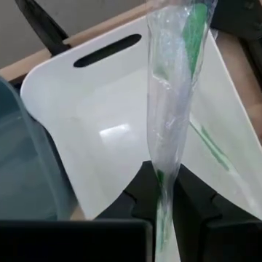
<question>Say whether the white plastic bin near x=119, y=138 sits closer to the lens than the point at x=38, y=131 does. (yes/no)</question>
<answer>No</answer>
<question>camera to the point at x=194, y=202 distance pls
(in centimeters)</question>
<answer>Roughly 6.7 cm from the viewpoint.</answer>
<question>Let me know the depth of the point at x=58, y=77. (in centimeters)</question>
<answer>Somewhere near 17.6 cm.</answer>
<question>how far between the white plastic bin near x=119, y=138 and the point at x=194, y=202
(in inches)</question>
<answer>It comes to 7.0 in.</answer>
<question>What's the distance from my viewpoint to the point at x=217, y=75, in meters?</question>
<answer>Estimated at 0.160 m.</answer>
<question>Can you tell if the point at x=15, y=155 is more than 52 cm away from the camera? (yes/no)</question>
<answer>No</answer>
